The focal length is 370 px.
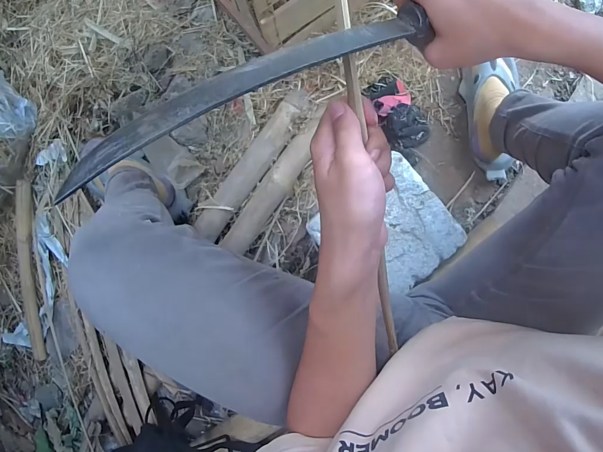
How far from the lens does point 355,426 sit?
0.888 ft

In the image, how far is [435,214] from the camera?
0.558 m

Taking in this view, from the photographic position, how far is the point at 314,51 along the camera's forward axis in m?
0.231

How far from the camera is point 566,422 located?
0.144 metres

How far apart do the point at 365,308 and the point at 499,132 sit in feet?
1.281

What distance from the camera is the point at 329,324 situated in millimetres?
285

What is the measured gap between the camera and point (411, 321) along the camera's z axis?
1.453ft

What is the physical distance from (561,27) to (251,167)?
53.4 cm

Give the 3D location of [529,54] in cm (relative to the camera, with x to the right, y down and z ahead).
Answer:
(15.6, -12.1, 19.8)

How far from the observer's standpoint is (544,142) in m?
0.340

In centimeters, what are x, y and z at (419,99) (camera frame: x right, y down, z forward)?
(21.7, -23.9, 63.3)

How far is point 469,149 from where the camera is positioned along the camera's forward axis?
2.097ft

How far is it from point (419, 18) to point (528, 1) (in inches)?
3.30

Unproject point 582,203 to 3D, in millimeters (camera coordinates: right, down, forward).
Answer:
(229, -13, 235)

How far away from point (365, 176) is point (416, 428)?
180 mm

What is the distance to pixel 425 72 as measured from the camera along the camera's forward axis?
624 mm
